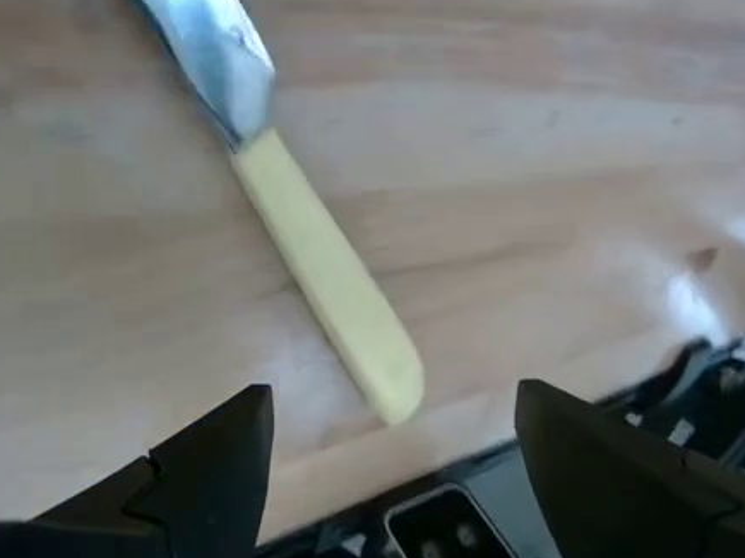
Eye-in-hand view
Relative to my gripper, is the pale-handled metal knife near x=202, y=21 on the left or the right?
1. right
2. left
2.
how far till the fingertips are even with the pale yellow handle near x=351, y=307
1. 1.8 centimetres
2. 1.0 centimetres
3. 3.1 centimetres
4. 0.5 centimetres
3.
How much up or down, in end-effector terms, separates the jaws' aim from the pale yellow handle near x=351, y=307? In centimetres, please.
up 0.8 centimetres
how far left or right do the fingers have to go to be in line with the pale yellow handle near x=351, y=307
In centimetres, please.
left 0.7 centimetres
